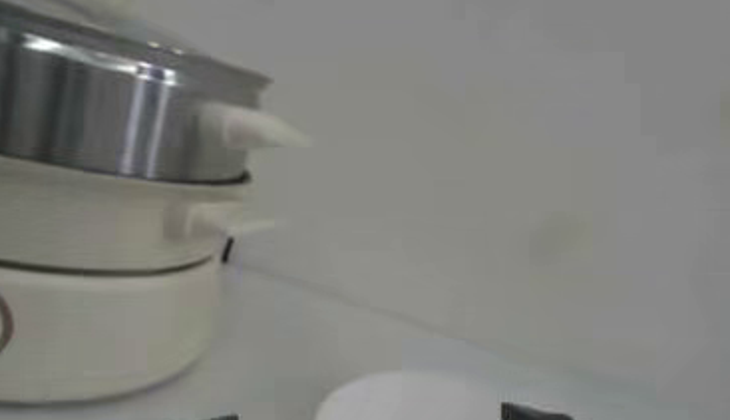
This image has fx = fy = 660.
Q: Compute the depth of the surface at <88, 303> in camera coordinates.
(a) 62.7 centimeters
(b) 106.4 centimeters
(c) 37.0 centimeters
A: (c) 37.0 centimeters
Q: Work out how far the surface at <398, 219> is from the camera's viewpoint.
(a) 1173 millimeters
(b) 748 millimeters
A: (b) 748 millimeters
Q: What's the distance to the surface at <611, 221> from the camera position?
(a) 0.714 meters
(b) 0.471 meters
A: (a) 0.714 meters
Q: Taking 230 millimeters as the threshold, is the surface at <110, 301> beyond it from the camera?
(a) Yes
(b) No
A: (a) Yes
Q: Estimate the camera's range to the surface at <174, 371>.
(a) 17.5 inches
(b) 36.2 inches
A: (a) 17.5 inches
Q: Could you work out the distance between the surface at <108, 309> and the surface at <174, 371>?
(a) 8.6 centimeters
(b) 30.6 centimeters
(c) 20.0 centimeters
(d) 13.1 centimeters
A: (a) 8.6 centimeters
